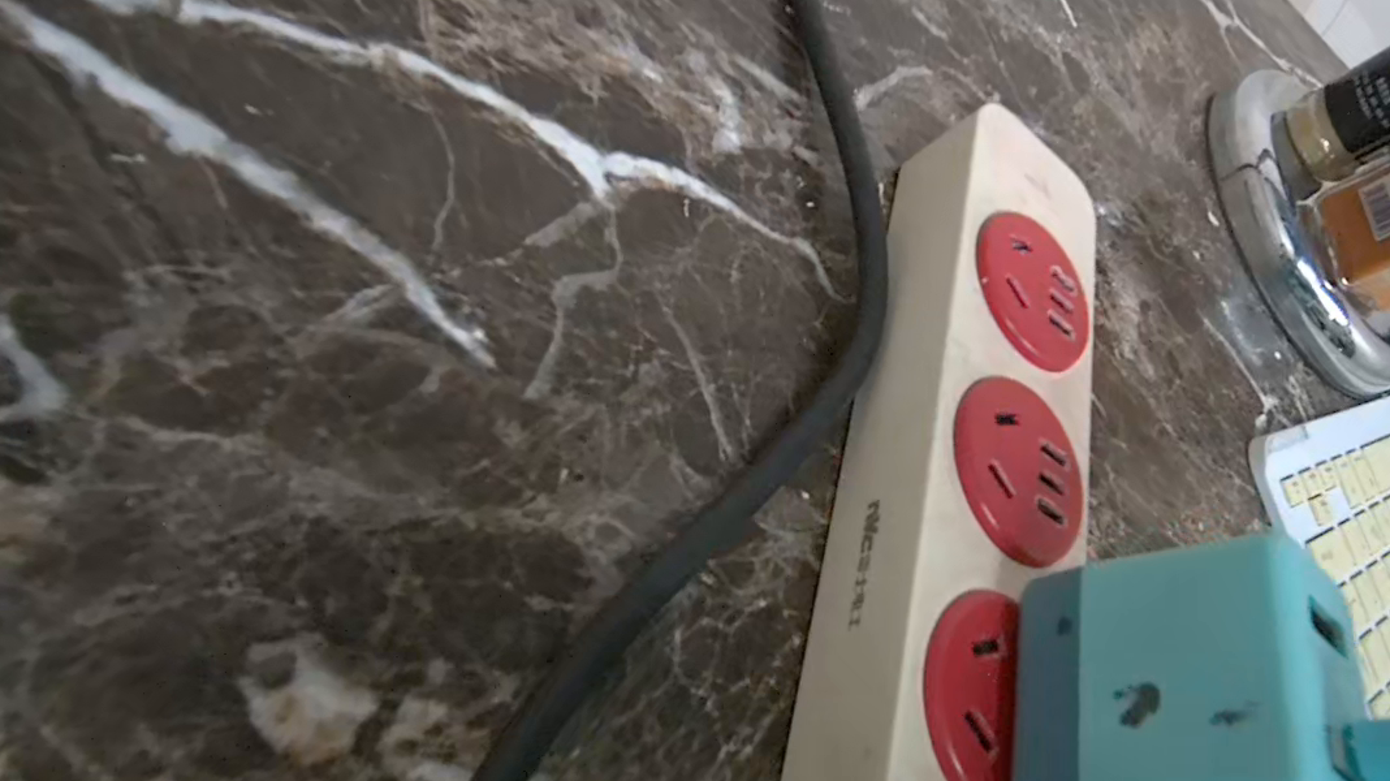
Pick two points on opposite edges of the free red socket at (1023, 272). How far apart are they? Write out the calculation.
Real span ≈ 3.7 cm
Endpoints: (994, 214), (1070, 366)
Span in the image = √((1070 - 994)² + (366 - 214)²) = 170 px
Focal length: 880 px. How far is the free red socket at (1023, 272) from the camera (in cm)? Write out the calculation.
Distance from the camera = focal length · real span / span in the image = 880 · 3.7 / 170 = 19.2 cm
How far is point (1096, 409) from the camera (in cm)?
25.6
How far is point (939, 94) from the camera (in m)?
0.260
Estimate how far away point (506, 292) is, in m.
0.154
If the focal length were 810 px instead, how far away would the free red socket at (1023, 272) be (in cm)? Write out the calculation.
Distance from the camera = focal length · real span / span in the image = 810 · 3.7 / 170 = 17.6 cm
